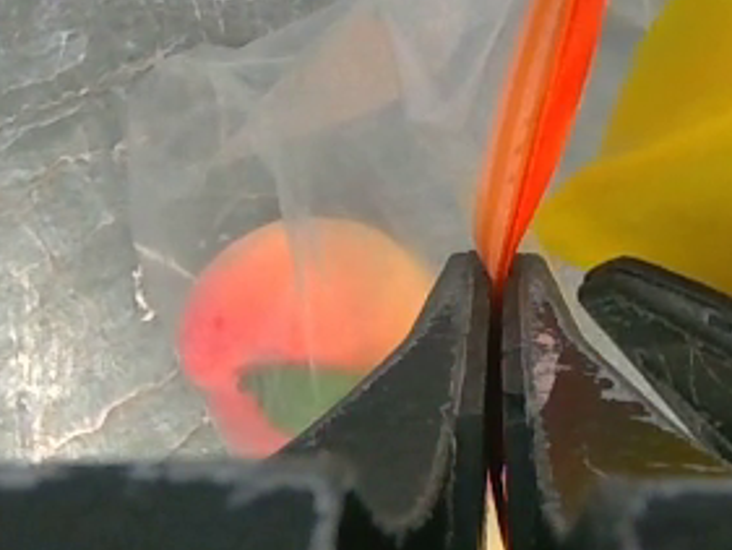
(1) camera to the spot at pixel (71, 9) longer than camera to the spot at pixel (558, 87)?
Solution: yes
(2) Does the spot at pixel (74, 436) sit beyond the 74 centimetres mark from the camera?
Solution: no
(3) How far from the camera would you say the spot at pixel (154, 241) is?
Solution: 34.9 centimetres
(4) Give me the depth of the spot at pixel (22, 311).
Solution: 34.6 centimetres
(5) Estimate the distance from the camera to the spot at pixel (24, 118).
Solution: 34.1 centimetres
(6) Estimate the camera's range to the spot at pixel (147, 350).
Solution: 35.2 centimetres
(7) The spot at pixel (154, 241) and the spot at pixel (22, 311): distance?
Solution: 4.6 centimetres
